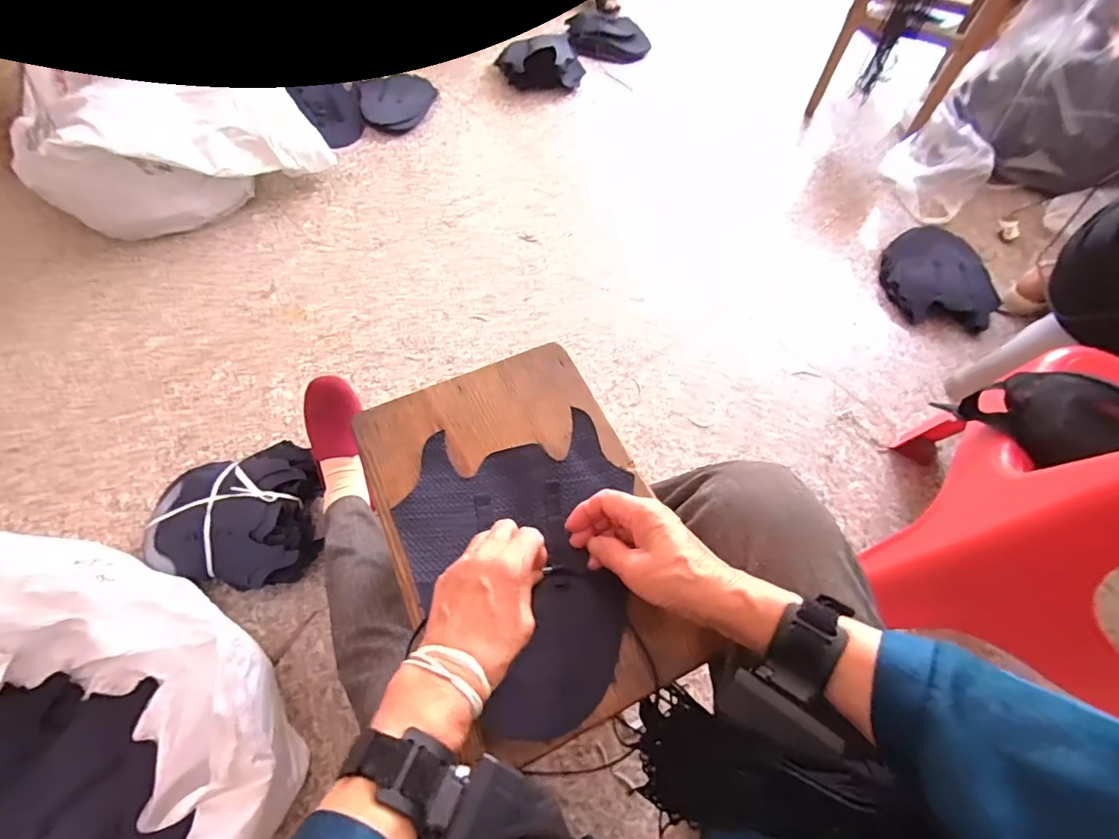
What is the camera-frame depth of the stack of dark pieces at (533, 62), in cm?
148.1
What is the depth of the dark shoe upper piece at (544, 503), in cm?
43.0
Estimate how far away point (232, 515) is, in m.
0.766
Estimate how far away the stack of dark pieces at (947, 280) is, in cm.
116.6
